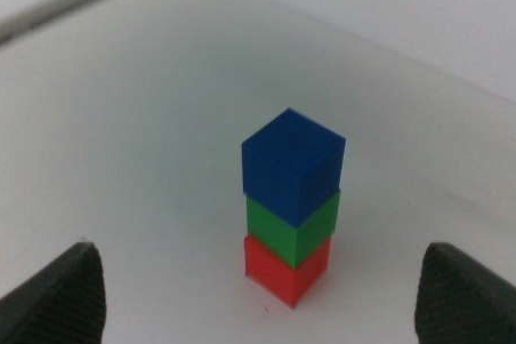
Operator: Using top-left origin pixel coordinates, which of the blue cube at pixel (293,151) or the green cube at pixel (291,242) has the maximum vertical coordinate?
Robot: the green cube
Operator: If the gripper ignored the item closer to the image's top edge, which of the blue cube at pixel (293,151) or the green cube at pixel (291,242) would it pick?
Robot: the green cube
